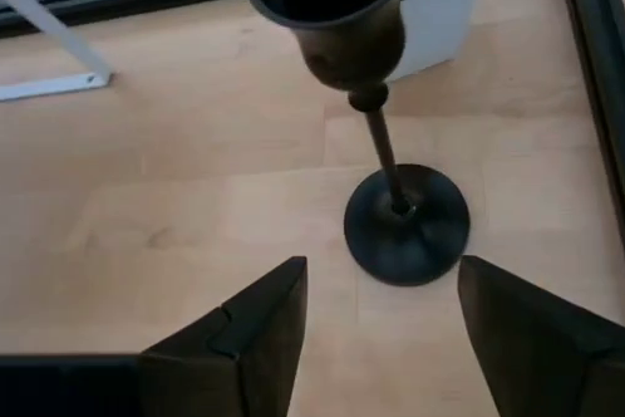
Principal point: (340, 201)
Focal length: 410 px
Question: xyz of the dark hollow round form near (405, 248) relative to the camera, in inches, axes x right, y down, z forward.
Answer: [1.3, 1.0, 8.7]

